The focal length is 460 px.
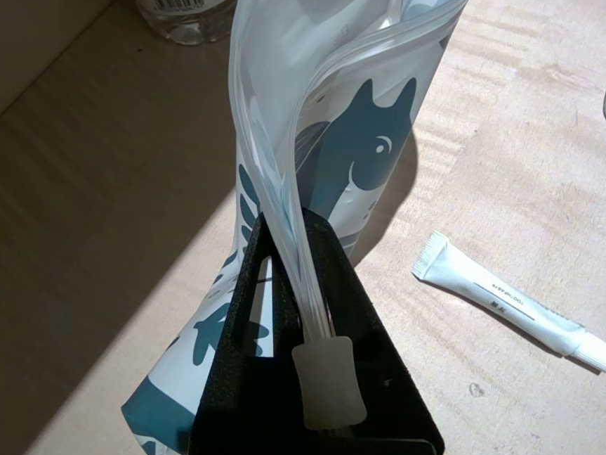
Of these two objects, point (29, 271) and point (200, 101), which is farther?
point (200, 101)

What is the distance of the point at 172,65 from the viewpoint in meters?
0.25

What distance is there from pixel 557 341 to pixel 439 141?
0.10 metres

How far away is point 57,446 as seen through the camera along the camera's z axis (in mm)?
174

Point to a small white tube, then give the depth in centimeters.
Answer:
(512,304), 17.7 centimeters

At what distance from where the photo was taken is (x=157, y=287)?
0.20m

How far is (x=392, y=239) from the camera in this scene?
19.9 centimetres

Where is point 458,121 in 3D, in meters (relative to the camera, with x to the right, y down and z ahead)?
(0.071, -0.049, 0.220)

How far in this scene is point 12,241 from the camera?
211mm

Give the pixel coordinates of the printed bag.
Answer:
(357,143)

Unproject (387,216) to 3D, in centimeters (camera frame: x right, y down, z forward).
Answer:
(3.7, -0.5, 20.4)

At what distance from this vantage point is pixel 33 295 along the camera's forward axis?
200 mm

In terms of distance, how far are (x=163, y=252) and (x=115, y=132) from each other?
0.253 ft

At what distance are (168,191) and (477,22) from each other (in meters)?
0.18

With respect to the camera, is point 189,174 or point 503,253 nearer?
point 503,253

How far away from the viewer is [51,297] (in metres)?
0.20

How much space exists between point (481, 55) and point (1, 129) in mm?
258

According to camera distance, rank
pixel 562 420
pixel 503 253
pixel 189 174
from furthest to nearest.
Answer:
pixel 189 174
pixel 503 253
pixel 562 420

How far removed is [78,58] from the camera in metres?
0.26
